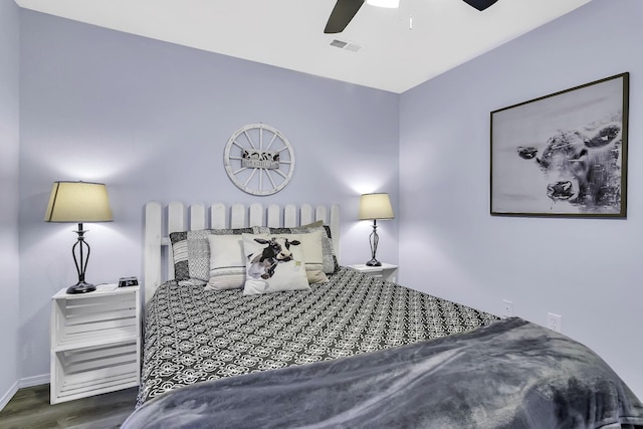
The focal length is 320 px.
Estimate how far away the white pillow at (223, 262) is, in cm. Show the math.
Edges: (226, 234), (226, 289)
True size ≈ 37.0 cm
Size in the image = 289 - 234 = 55 px
Distance = focal length * true size / size in the image = 320 * 37.0 / 55 = 215.3 cm
